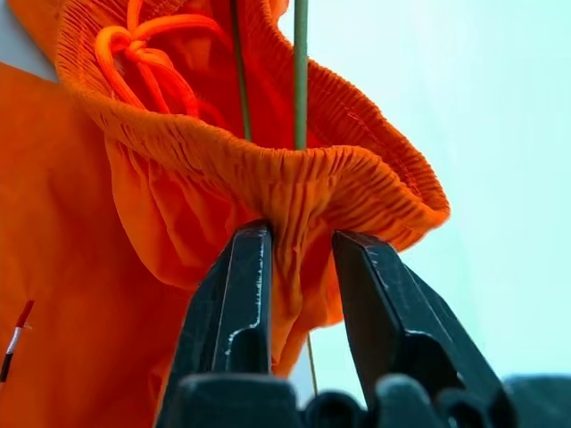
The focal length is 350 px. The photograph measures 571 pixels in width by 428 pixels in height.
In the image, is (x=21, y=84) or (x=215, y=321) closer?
(x=215, y=321)

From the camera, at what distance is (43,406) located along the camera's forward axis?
0.164 metres

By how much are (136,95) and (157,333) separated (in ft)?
0.404

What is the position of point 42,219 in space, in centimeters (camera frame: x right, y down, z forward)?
(-11.8, 0.4, 17.4)

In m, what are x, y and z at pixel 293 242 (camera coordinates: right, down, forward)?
(0.004, 0.008, 0.097)

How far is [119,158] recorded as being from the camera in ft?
0.404

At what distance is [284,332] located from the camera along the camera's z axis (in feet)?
0.364

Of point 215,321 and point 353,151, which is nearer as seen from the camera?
point 215,321

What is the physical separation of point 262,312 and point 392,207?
0.052 m

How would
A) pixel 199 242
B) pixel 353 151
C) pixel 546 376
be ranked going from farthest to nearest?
pixel 199 242 > pixel 353 151 > pixel 546 376

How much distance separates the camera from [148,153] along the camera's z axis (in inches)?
4.28

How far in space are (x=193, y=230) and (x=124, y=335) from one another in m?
0.094

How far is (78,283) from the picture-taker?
6.98 inches

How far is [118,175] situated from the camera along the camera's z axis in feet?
0.411

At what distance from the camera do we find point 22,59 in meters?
0.199

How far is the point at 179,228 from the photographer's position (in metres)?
0.128

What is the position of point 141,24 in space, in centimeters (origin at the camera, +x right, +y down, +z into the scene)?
(-5.8, -7.8, 14.5)

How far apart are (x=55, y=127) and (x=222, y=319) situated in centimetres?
17.4

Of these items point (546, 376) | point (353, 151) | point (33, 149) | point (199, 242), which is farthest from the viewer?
point (33, 149)

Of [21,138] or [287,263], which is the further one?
[21,138]

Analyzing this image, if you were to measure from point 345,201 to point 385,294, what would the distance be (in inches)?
1.33

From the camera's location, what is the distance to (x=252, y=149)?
0.264 ft
